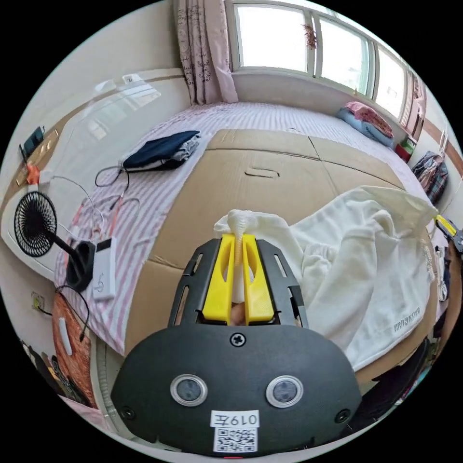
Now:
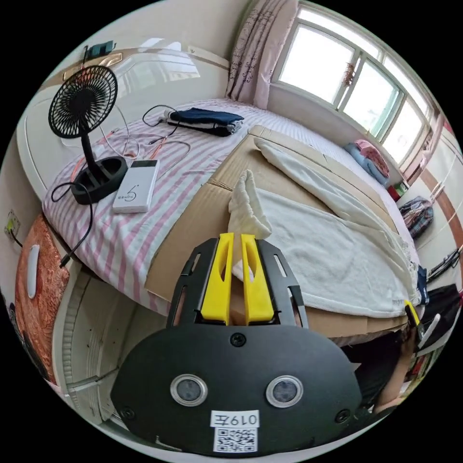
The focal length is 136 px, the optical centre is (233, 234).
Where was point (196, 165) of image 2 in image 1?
[144, 230]
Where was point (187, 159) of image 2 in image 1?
[138, 222]
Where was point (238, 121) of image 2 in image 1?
[191, 139]
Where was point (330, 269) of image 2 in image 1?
hidden
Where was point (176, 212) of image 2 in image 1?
[131, 296]
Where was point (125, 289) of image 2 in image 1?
[121, 353]
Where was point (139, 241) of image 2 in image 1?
[114, 324]
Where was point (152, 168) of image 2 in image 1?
[109, 250]
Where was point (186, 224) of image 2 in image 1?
[136, 313]
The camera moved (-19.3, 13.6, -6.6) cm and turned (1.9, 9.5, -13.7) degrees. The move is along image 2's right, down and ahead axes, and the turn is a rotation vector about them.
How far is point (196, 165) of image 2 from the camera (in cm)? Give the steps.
In image 1: (144, 230)
Lens distortion: too large to triangulate
Depth: about 36.3 cm
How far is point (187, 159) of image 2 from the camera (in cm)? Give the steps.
In image 1: (138, 222)
Lens distortion: too large to triangulate
Depth: about 37.2 cm
